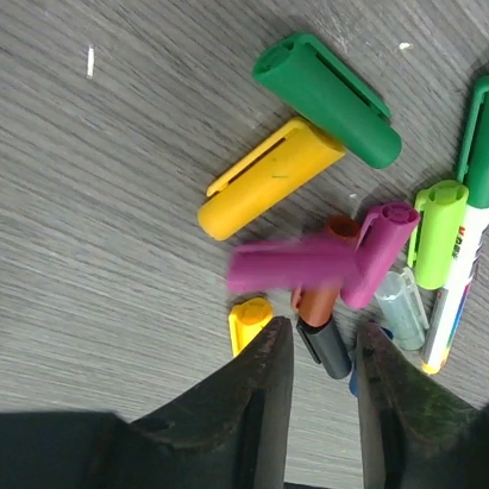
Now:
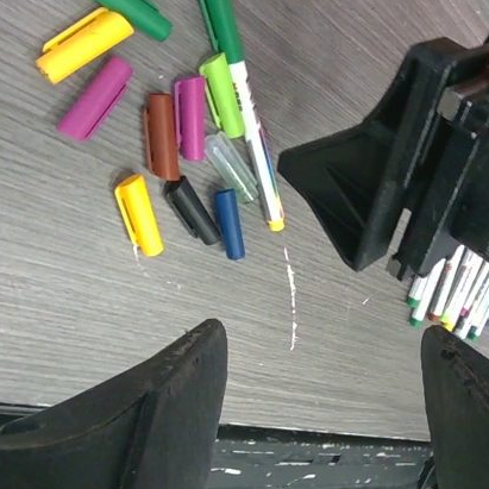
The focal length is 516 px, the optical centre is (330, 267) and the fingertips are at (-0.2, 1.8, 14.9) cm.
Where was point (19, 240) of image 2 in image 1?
[92, 338]
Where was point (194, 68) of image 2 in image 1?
[410, 191]
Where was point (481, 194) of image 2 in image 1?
out of view
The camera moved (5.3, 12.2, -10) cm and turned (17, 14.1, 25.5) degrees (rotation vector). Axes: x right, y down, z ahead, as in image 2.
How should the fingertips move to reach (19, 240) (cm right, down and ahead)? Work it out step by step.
In image 1: (92, 338)
Lens distortion: small
Without the rotation = (92, 338) rotated by (-17, -14.1, -25.5) degrees = (-15, 694)
Disparity in y = 694 - 240 = 454 px
Pixels from centre = 694 - 267 = 427 px
Depth = (focal length × move down - pixels from centre × move ahead) / disparity = (516 × 12.2 - 427 × (-10)) / 454 = (6295.2 - (-4270)) / 454 = 10565.2 / 454 = 23.3 cm
Right of the camera ≈ -14.2 cm
Down from the camera ≈ -1.2 cm
Offset = (right, down, depth) - fingertips = (-14.2, -1.2, 23.3) - (-0.2, 1.8, 14.9) = (-14.0, -3.0, 8.4) cm
Would the fingertips close on that exact spot? no
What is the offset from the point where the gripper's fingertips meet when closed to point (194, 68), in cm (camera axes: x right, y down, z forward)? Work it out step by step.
In image 1: (410, 191)
Lens distortion: small
Without the rotation = (410, 191) rotated by (-17, -14.1, -25.5) degrees = (279, 342)
Disparity in y = 342 - 68 = 274 px
Pixels from centre = 342 - 267 = 75 px
Depth = (focal length × move down - pixels from centre × move ahead) / disparity = (516 × 12.2 - 75 × (-10)) / 274 = (6295.2 - (-750)) / 274 = 7045.2 / 274 = 25.7 cm
Right of the camera = (x - centre x) × depth / focal length = (194 - 330) × 25.7 / 516 = -6.8 cm
Down from the camera = (y - centre y) × depth / focal length = (68 - 267) × 25.7 / 516 = -9.9 cm
Offset = (right, down, depth) - fingertips = (-6.8, -9.9, 25.7) - (-0.2, 1.8, 14.9) = (-6.6, -11.7, 10.8) cm
Would the fingertips close on that exact spot? no
